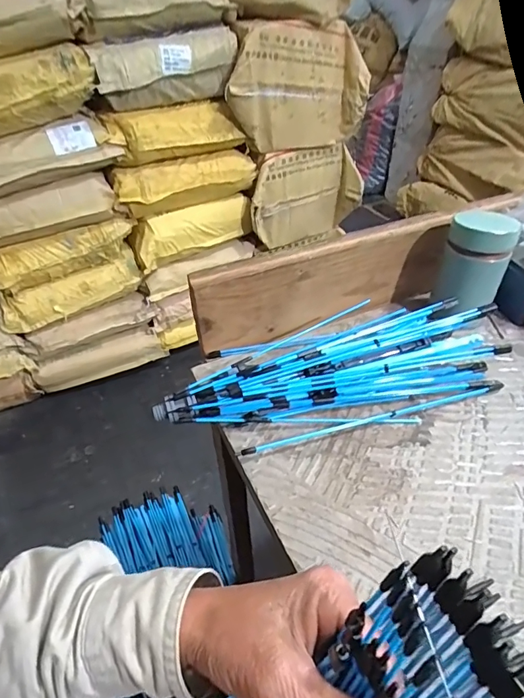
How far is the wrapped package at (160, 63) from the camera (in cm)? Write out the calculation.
Edges: (96, 74), (237, 54)
Real span ~ 36.3 cm
Span in pixels = sqrt((237 - 96)**2 + (74 - 54)**2) = 142 px
Focal length ~ 440 px
Depth = focal length * real span / span in pixels = 440 * 36.3 / 142 = 112.5 cm
